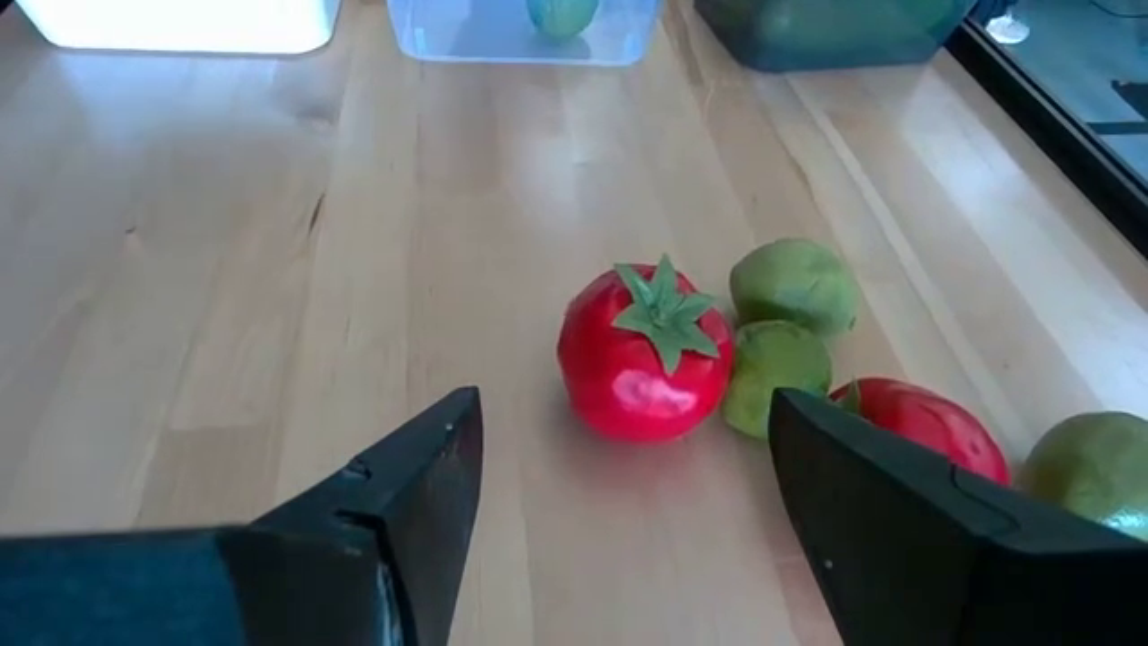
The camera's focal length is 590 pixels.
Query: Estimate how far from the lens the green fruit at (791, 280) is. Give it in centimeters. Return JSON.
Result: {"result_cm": 26.6}
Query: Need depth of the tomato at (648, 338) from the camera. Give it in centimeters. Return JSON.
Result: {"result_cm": 20.5}
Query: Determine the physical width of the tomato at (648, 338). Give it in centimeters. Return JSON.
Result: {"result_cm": 6.5}
